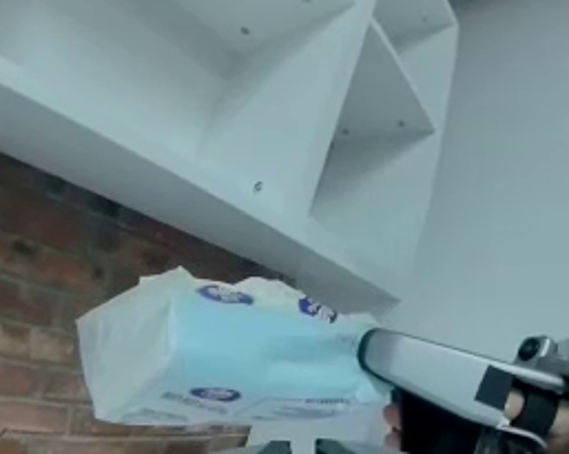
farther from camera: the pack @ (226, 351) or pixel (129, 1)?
pixel (129, 1)
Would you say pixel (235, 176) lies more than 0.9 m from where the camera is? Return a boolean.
false
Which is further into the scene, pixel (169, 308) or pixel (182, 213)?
pixel (182, 213)
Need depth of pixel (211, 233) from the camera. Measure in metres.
0.469 m
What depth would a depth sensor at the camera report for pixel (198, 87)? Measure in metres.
0.526 m
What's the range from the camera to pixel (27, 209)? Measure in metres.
0.413 m
